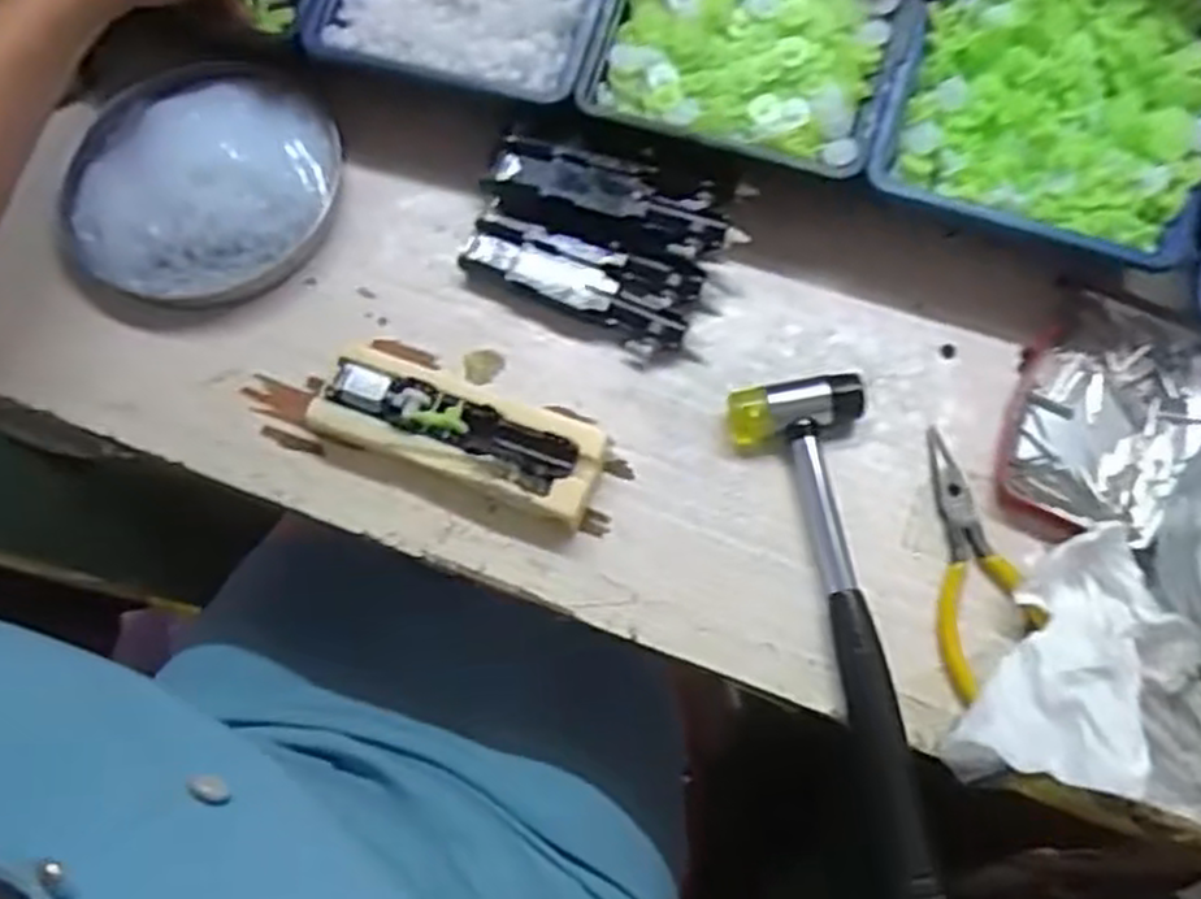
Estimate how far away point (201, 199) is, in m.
0.523
